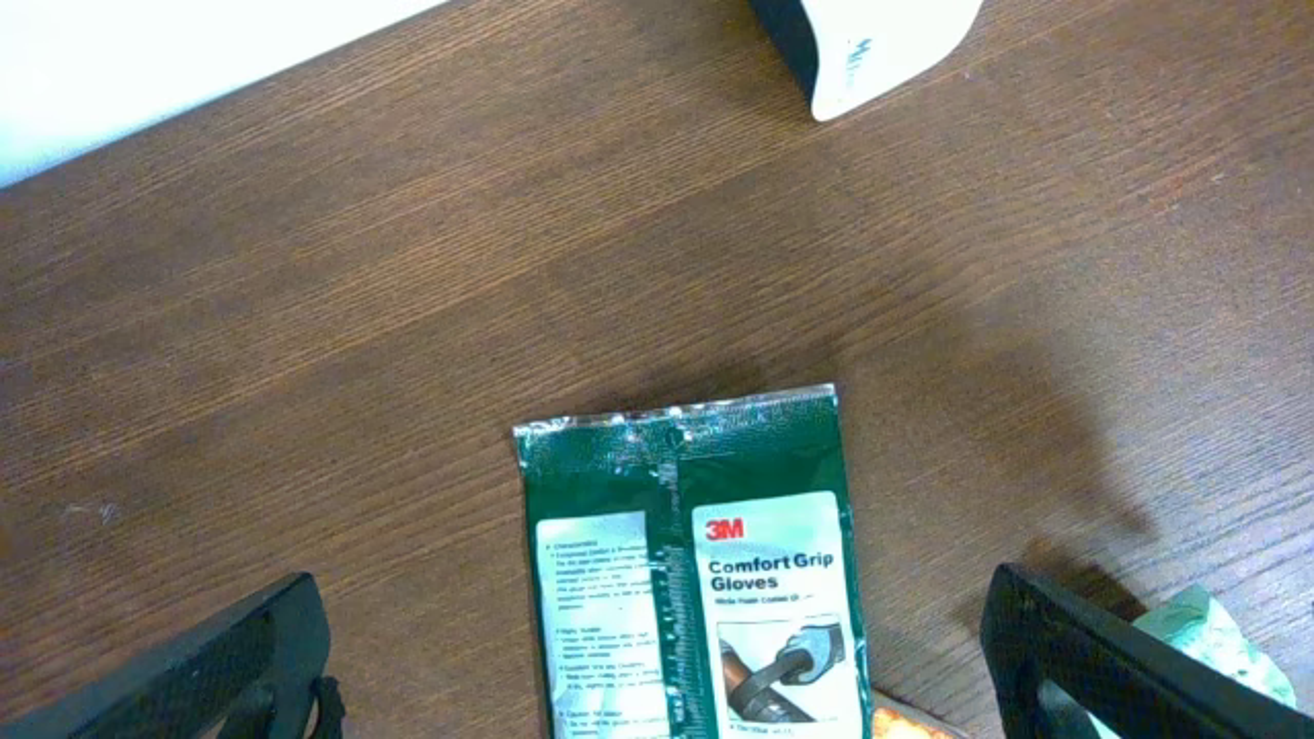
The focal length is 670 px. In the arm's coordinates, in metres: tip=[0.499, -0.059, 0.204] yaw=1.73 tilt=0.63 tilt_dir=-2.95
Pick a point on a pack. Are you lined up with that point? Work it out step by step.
Pack: pixel (690, 514)
Spot straight below the gripper: (664, 528)
Offset right in the image ≈ 0.011 m
Offset up in the image ≈ 0.006 m
Image right, in the arm's axes = (cos(yaw), sin(yaw)) = (cos(1.73), sin(1.73)) = (-0.159, 0.987)
Image up, in the arm's axes = (-sin(yaw), cos(yaw)) = (-0.987, -0.159)
Move = offset right × image right + offset up × image up = 0.011 × (-0.159, 0.987) + 0.006 × (-0.987, -0.159) = (-0.008, 0.010) m
New position = tip + move = (0.499, -0.059) + (-0.008, 0.010) = (0.491, -0.049) m
Length of the move = √((-0.008)² + 0.010²) = 0.013 m
Lined up (within 0.02 m)? 0.013 < 0.02, so yes
